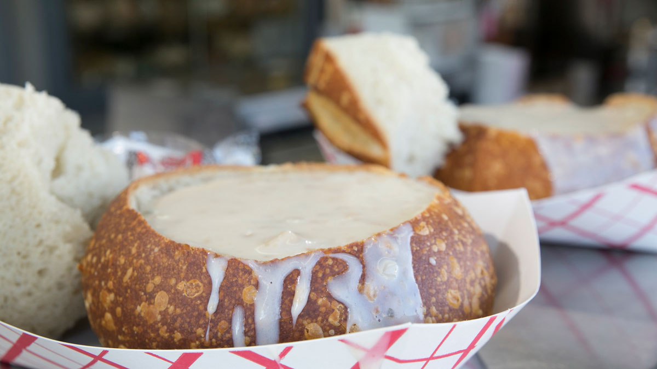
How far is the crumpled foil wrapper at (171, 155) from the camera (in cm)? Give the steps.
Edges: (101, 145), (258, 134)
Physical size ≈ 7.7 cm
Size in pixels = √((258 − 101)² + (145 − 134)²) = 157 px
Focal length ≈ 1020 px
Depth = focal length × physical size ÷ size in pixels = 1020 × 7.7 ÷ 157 = 50.0 cm
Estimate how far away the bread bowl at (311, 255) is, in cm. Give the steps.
Edges: (78, 265), (487, 244)
Physical size ≈ 13.7 cm
Size in pixels = √((487 − 78)² + (265 − 244)²) = 410 px
Depth = focal length × physical size ÷ size in pixels = 1020 × 13.7 ÷ 410 = 34.1 cm
